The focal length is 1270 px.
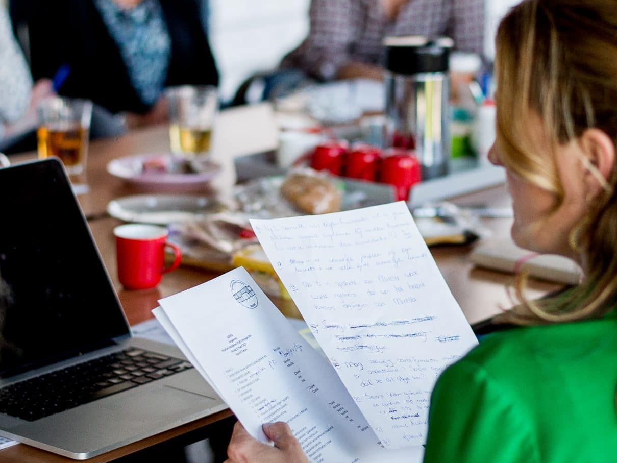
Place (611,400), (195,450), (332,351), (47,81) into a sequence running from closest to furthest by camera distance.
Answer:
(611,400), (332,351), (195,450), (47,81)

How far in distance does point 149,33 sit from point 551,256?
2437 millimetres

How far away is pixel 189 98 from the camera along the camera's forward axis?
8.46 ft

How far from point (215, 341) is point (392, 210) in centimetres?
24

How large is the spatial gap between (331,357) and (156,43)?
290cm

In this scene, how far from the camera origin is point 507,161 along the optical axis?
1104 millimetres

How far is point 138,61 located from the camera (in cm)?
406

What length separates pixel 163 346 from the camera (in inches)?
66.6

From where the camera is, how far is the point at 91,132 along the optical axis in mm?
3511

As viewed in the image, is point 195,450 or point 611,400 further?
point 195,450

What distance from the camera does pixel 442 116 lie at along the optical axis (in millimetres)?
2599

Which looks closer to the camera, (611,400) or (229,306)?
(611,400)

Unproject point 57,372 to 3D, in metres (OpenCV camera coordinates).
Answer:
(-0.31, 0.17, 1.60)

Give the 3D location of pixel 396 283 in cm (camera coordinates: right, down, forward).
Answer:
(10, 6, 138)

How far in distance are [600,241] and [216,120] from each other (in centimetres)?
206

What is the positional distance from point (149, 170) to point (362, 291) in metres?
1.34

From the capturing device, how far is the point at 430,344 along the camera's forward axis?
1395 millimetres

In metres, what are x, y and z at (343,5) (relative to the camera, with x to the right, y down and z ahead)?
(0.11, -0.73, 4.09)

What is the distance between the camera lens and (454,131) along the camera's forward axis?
277 centimetres

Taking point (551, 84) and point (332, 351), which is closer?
point (551, 84)

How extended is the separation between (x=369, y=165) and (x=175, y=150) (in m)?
0.48

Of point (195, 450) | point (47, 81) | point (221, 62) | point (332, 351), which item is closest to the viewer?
point (332, 351)

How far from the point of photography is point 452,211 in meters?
2.27
